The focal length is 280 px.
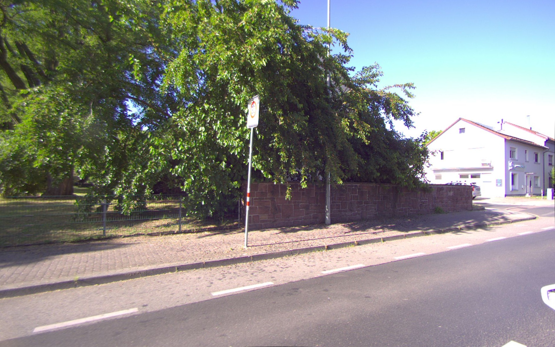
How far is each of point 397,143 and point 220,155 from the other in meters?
7.41

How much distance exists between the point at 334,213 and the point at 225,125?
5.42 m

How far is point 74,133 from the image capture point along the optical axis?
276 inches

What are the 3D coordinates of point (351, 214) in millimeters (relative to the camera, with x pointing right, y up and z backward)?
(2744, -1450, -10939)

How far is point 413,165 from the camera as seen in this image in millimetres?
10338

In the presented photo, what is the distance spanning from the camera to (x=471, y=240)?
25.2 ft

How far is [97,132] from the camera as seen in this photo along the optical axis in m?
8.09

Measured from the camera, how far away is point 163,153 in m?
7.02

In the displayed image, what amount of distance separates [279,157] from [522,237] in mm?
7047

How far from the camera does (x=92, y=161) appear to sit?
24.0ft

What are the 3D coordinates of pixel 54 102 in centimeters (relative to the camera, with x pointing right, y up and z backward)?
(-497, 155, -627)

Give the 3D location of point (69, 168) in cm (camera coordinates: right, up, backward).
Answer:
(-575, 20, -779)

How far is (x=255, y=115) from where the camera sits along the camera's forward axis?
6315mm

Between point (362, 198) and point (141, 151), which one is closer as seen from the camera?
point (141, 151)

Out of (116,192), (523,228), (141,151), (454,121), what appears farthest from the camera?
(454,121)

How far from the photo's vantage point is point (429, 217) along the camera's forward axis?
1142cm

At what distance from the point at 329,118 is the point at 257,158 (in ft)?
8.02

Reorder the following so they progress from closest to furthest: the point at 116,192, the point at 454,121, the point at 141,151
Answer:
the point at 141,151 → the point at 116,192 → the point at 454,121

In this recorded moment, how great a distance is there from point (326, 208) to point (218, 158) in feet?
13.4

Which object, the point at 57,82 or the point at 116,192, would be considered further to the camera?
the point at 116,192

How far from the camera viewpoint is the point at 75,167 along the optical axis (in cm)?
698

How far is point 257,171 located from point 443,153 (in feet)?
112

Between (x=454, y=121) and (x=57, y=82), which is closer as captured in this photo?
(x=57, y=82)
